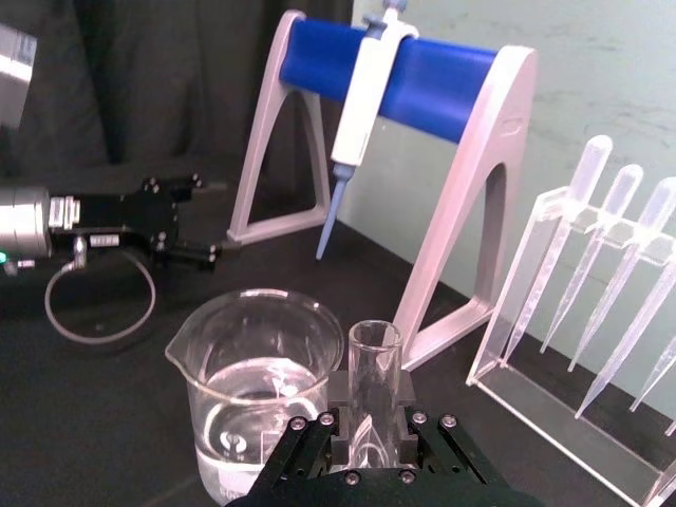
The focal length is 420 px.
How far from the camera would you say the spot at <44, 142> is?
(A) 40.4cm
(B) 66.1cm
B
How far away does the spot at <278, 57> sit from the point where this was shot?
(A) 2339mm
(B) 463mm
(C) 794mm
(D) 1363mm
B
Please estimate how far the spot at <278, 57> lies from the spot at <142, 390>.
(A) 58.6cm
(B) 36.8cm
B
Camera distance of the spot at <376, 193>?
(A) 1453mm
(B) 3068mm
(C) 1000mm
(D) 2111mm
C
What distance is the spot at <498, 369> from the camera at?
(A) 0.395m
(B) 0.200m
A
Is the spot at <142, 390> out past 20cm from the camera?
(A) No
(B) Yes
B
